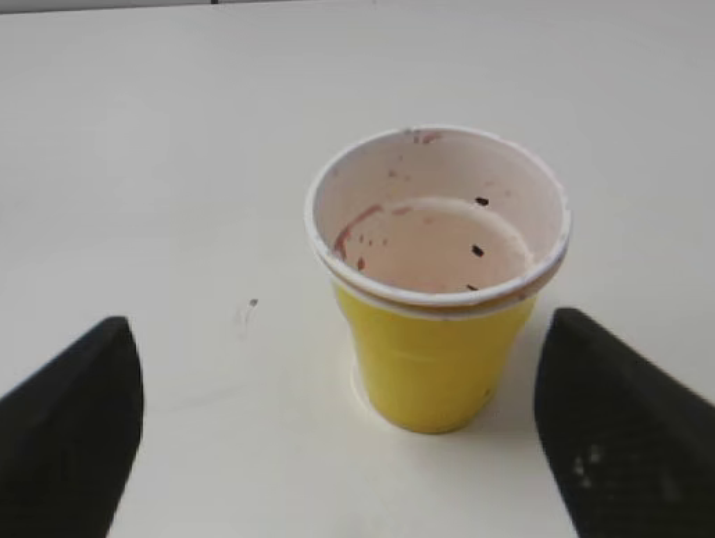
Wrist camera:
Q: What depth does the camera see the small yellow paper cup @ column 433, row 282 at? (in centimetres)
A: Approximately 24.5 cm.
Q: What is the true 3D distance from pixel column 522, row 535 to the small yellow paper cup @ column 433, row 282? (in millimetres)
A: The distance is about 85 mm.
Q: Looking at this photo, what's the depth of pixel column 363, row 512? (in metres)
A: It's roughly 0.214 m from the lens.
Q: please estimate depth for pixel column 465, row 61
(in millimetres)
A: Roughly 386 mm from the viewpoint.
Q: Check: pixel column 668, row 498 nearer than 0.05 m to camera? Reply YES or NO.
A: NO
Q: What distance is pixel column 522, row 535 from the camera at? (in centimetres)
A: Maybe 20.8 cm.
